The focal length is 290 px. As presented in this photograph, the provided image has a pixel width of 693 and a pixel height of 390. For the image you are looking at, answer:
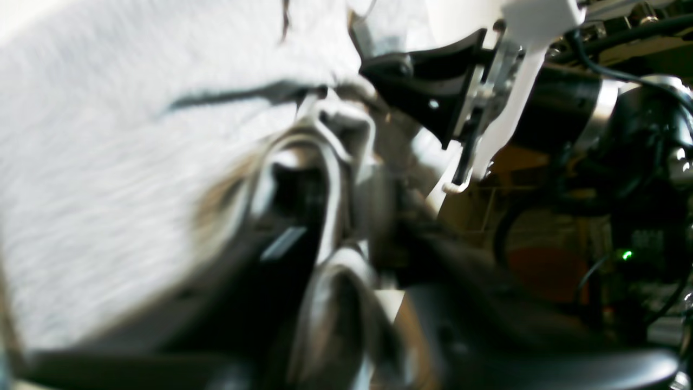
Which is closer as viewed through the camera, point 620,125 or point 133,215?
point 133,215

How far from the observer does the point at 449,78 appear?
22.7 centimetres

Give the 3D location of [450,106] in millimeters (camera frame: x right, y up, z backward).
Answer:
(71, 67, -213)

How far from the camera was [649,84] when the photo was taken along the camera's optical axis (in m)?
0.197

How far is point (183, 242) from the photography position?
139 mm

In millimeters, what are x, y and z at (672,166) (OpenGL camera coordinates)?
(219, 22, -196)

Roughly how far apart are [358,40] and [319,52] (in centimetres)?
5.7

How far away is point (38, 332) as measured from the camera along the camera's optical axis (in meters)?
0.102

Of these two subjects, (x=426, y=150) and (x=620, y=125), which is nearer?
(x=620, y=125)

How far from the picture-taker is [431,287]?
3.08 inches

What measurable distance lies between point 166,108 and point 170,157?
0.022 m

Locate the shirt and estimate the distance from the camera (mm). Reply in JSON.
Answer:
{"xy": [109, 189], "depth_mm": 119}

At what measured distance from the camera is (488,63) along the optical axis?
20.0 cm

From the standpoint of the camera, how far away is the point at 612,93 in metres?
0.192

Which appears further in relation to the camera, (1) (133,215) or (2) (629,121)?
(2) (629,121)

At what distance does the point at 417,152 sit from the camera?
294 millimetres

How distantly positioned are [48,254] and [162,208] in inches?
1.58

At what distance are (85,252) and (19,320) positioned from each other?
1.10 inches
